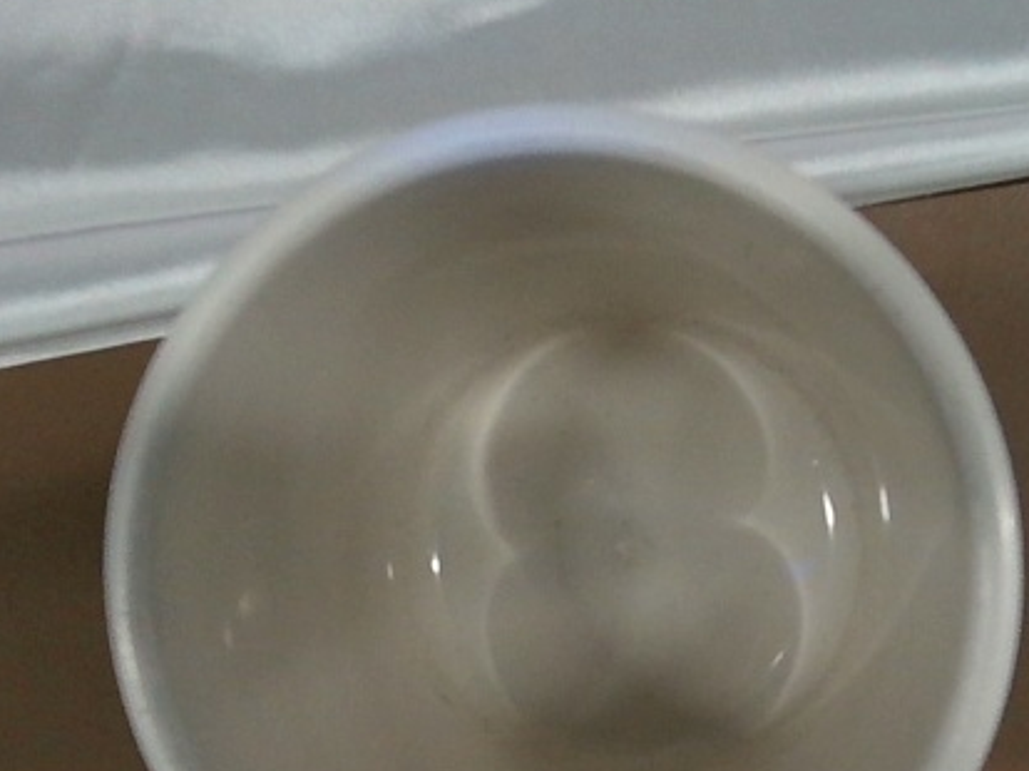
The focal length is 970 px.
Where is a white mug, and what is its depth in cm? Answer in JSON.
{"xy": [560, 570], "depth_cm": 18.9}
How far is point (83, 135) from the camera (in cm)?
23.7
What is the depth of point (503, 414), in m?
0.185
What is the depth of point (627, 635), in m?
0.189
